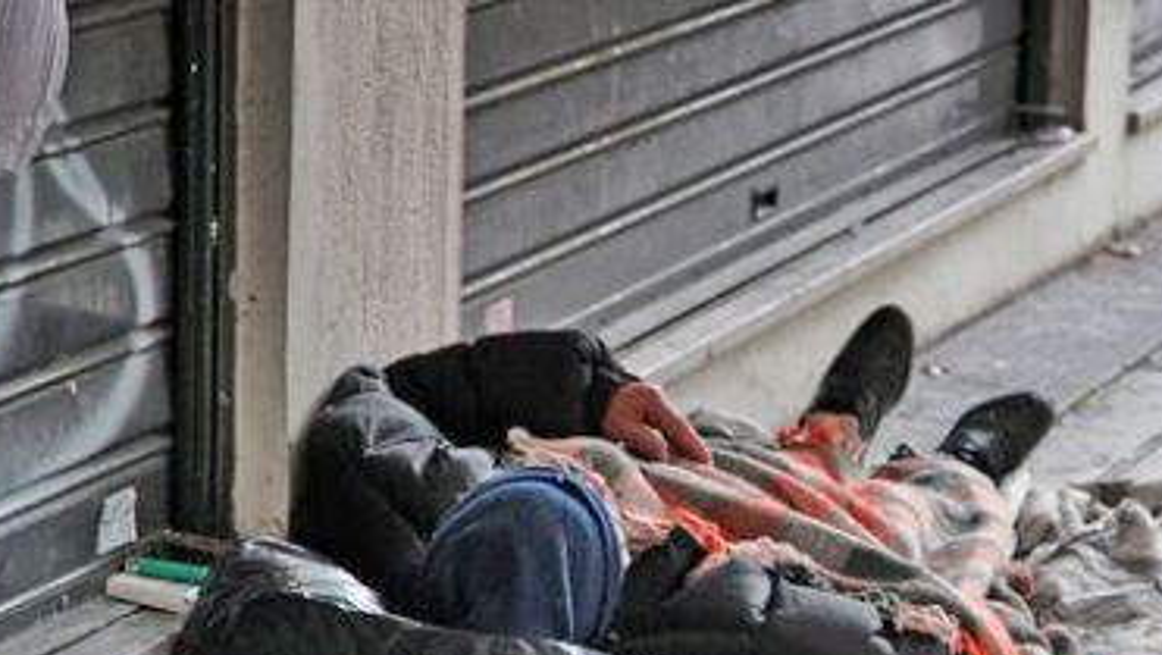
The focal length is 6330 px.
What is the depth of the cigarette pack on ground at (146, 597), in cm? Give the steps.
Opposite edges: (105, 583), (194, 603)
True size ≈ 13.9 cm
Size in the image = √((194 − 105)² + (603 − 583)²) = 91 px
Depth = focal length × true size / size in the image = 6330 × 13.9 / 91 = 966.9 cm
